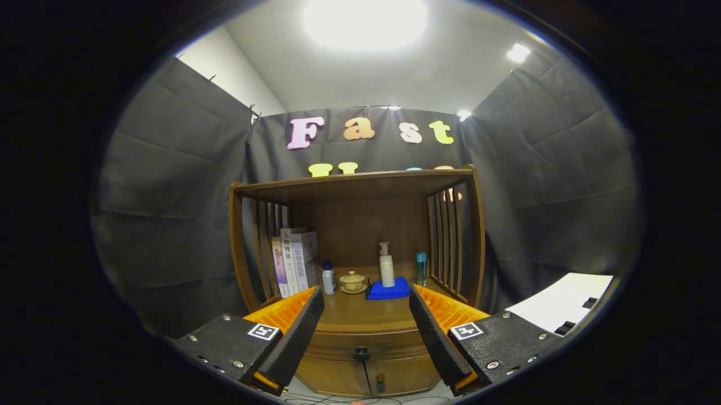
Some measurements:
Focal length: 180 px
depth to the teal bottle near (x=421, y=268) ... 57.6 centimeters
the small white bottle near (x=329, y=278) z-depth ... 54.5 centimeters
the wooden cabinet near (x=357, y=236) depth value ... 68.2 centimeters
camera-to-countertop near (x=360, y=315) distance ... 41.2 centimeters
